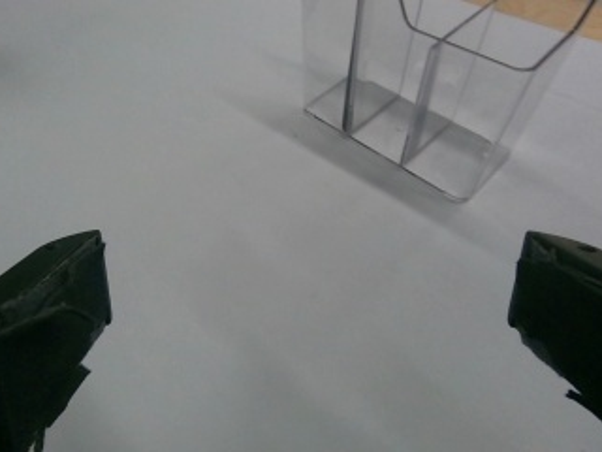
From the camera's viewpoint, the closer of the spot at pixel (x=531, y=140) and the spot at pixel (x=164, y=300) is the spot at pixel (x=164, y=300).
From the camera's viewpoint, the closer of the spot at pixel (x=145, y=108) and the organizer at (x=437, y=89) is the organizer at (x=437, y=89).
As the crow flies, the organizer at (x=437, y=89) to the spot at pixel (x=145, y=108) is 20 centimetres.
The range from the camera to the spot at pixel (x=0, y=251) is 22 centimetres.
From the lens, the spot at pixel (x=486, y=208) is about 24 centimetres away.
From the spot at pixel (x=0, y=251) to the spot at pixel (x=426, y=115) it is 25 centimetres.
